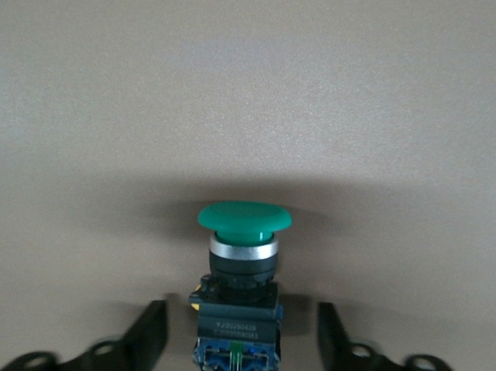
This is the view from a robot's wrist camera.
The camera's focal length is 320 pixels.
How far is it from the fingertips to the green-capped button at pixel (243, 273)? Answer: 4.3 centimetres
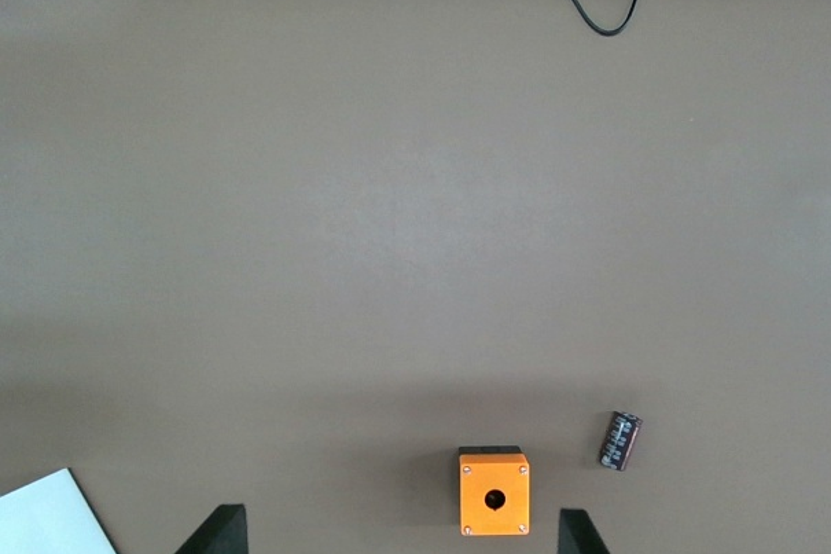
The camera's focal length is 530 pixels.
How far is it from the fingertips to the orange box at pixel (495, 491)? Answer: 42.4 centimetres
